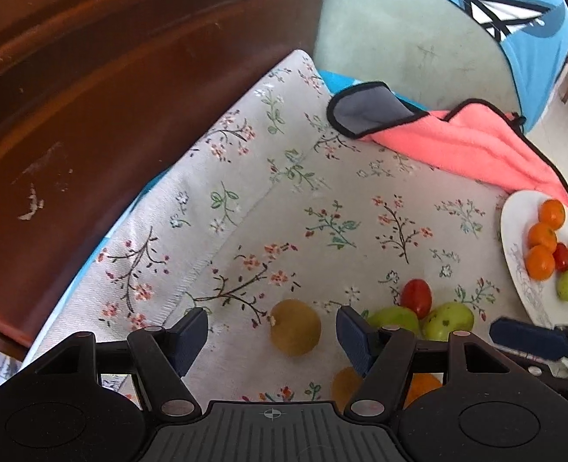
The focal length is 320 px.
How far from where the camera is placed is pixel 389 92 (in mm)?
293

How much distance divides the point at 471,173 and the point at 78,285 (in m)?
0.345

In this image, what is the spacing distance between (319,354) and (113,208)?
0.149 metres

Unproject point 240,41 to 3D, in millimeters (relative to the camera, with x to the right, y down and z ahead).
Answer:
(-33, -147, 220)

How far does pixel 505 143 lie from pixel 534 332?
23.4 cm

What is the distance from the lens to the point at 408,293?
19.1 centimetres

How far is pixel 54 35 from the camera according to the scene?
3.06 inches

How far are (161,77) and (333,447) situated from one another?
0.624ft

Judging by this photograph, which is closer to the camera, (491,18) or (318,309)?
(318,309)

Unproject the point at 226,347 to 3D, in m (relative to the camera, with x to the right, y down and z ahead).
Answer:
(-0.032, 0.066, 0.173)

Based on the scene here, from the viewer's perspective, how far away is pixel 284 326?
16.5 cm

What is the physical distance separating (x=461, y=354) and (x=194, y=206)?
17.7 cm

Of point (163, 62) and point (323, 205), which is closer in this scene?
point (163, 62)

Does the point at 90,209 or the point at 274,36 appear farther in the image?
the point at 274,36

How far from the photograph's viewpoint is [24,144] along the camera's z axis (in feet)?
0.332

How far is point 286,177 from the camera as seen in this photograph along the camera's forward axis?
258 millimetres

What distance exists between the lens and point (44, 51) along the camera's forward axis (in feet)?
0.284

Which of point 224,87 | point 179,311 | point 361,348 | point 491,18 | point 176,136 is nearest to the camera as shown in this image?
point 361,348

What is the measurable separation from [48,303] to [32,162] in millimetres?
88

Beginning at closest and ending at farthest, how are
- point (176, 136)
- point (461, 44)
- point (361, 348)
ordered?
point (361, 348) → point (176, 136) → point (461, 44)

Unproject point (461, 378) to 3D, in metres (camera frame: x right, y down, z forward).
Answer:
(0.043, 0.035, 0.063)

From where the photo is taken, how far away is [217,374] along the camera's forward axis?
0.164 meters

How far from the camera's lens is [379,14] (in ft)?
1.062
